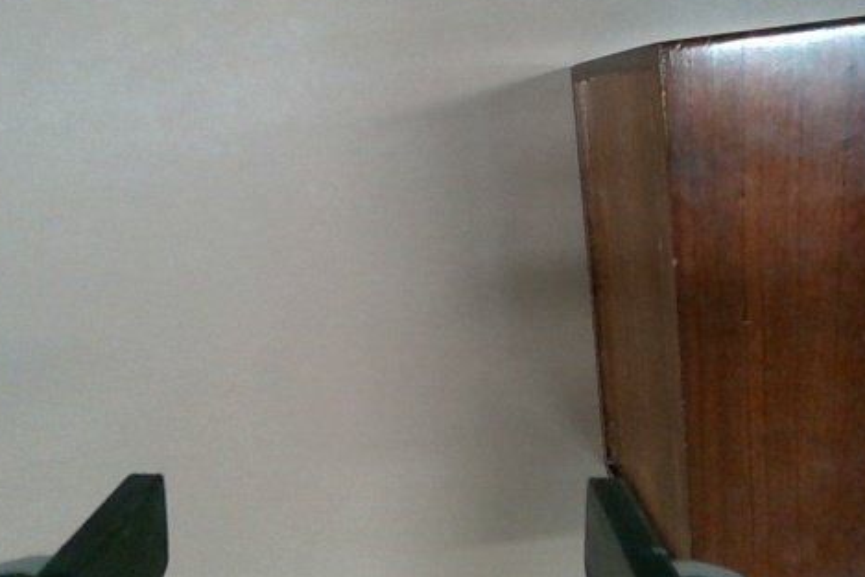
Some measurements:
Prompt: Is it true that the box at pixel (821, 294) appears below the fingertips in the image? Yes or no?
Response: No

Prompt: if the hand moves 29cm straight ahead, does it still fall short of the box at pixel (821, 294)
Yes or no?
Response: No

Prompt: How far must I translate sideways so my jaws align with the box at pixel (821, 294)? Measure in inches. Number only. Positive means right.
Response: +8.9

